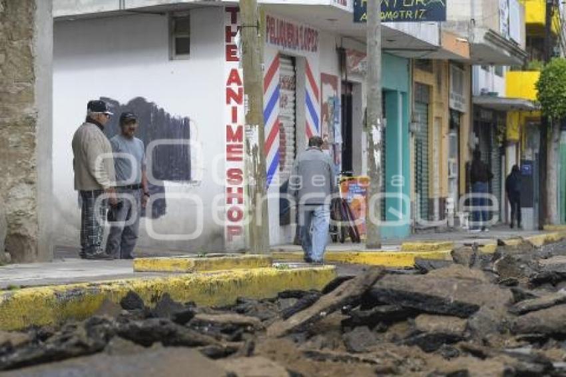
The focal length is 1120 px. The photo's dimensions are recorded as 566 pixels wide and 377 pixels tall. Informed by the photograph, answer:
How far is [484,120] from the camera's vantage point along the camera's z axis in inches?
1298

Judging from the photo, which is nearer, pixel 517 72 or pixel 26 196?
pixel 26 196

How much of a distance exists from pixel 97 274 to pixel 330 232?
9284 mm

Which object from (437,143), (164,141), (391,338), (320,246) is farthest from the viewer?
(437,143)

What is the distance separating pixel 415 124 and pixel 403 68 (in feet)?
4.39

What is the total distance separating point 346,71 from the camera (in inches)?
840

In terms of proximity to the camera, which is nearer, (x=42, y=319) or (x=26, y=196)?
(x=42, y=319)

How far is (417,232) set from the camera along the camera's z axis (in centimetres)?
2559

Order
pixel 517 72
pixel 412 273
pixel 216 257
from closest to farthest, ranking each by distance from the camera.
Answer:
pixel 412 273 → pixel 216 257 → pixel 517 72

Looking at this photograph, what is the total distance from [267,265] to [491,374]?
6.25 m

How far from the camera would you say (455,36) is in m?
25.5

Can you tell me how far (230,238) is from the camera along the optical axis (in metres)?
17.2

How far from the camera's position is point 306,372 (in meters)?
5.72

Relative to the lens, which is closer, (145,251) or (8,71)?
(8,71)

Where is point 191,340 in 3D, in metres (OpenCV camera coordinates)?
(-0.49, 0.81, 6.01)

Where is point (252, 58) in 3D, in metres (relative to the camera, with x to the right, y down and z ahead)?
(-0.34, -1.44, 12.42)

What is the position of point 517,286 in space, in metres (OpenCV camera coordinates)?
(2.02, 0.84, 9.71)

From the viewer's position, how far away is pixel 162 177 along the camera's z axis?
1803 cm

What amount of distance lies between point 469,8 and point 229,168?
1326 centimetres

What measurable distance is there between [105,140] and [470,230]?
1586 cm

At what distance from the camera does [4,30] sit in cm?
1241

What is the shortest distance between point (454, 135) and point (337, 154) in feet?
29.7

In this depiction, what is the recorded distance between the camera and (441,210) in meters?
27.6
